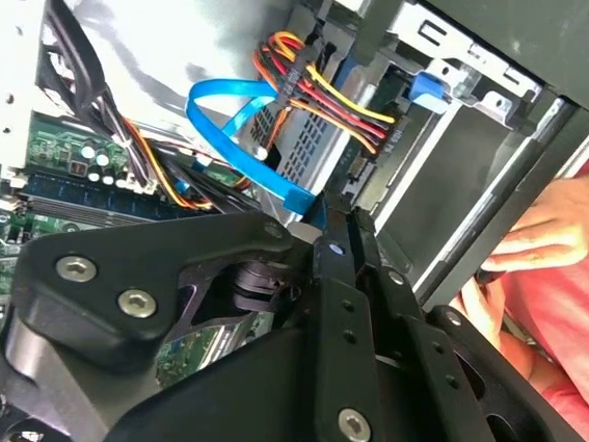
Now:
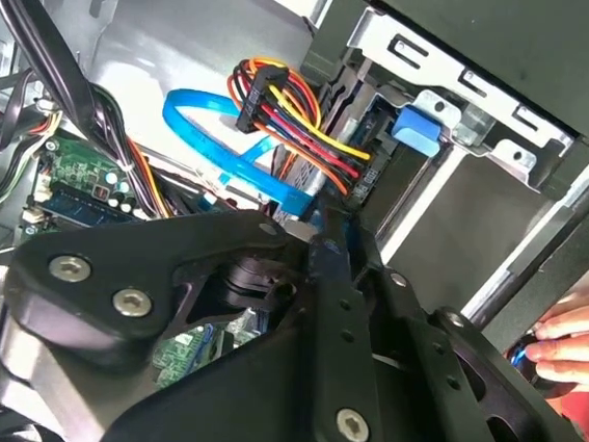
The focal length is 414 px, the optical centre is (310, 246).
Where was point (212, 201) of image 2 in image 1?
[206, 163]
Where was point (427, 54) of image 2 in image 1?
[445, 33]
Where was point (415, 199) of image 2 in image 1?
[420, 146]
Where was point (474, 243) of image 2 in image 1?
[452, 172]
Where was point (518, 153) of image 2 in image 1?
[500, 101]
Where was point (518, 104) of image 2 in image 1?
[508, 66]
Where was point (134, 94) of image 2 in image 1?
hidden
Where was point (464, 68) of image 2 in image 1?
[472, 42]
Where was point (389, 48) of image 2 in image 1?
[418, 31]
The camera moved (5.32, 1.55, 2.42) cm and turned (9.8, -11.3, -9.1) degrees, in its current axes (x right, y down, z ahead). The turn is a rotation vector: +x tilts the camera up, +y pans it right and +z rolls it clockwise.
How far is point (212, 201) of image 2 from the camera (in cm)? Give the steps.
Match in image 1: (206, 163)
Lens distortion: small
With the camera's turn undone = (206, 163) rotated by (-9.8, 11.3, 9.1) degrees = (299, 228)
Disparity in x = 299 − 212 = 87 px
Pixels from centre = 299 − 310 = -11 px
Depth = (focal length × move right − pixels from centre × move ahead) ÷ disparity = (414 × 5.32 − (-11) × 2.42) ÷ 87 = (2202.48 − (-26.62)) ÷ 87 = 2229.1 ÷ 87 = 25.6 cm
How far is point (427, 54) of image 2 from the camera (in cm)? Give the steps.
Match in image 1: (445, 33)
Lens distortion: small
With the camera's turn undone = (445, 33) rotated by (-9.8, 11.3, 9.1) degrees = (558, 131)
Disparity in x = 558 − 427 = 131 px
Pixels from centre = 558 − 310 = 248 px
Depth = (focal length × move right − pixels from centre × move ahead) ÷ disparity = (414 × 5.32 − 248 × 2.42) ÷ 131 = (2202.48 − 600.16) ÷ 131 = 1602.32 ÷ 131 = 12.2 cm
